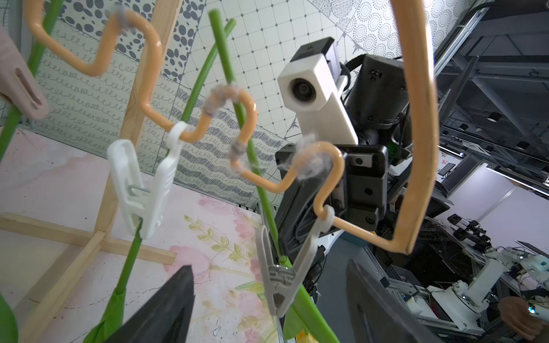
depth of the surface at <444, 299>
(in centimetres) 78.6
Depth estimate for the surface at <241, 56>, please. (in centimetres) 54.1
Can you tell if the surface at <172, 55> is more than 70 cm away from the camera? no
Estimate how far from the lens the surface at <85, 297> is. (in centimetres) 29.7
